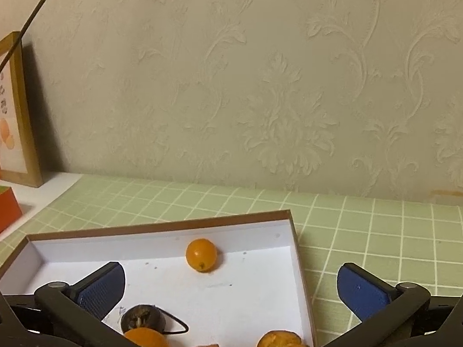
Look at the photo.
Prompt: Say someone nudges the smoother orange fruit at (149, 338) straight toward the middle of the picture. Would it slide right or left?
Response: right

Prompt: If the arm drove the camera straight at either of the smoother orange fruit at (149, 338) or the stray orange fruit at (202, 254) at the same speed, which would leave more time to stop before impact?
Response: the stray orange fruit

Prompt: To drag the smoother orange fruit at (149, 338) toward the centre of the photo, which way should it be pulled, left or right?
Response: right

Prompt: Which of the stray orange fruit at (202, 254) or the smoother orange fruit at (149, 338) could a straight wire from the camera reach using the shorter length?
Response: the smoother orange fruit

